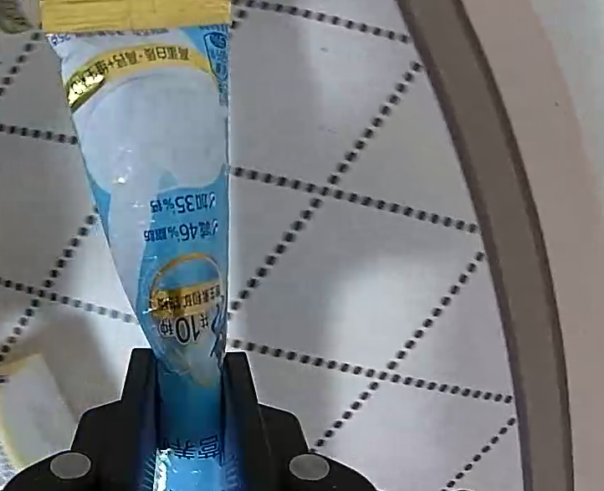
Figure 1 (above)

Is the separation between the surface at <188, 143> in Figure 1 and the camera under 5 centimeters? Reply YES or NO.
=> NO.
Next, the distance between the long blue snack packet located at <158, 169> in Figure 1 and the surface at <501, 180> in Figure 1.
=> 12.8 centimeters.
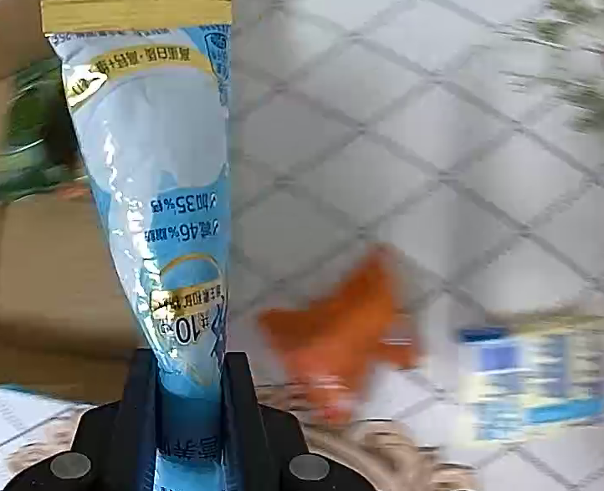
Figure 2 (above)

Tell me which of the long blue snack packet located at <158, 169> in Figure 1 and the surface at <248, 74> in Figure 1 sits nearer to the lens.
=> The long blue snack packet located at <158, 169> in Figure 1.
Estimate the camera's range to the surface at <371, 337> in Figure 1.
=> 17.9 centimeters.
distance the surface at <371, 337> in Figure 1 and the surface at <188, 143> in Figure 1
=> 10.7 centimeters.
